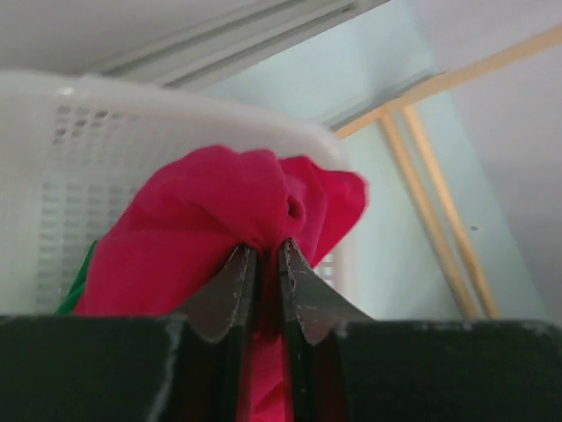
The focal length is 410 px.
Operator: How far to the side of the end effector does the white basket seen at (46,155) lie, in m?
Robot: left by 0.165 metres
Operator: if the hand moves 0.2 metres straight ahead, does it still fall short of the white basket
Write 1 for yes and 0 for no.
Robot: 0
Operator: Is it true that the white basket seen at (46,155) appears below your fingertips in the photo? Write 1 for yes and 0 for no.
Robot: 0
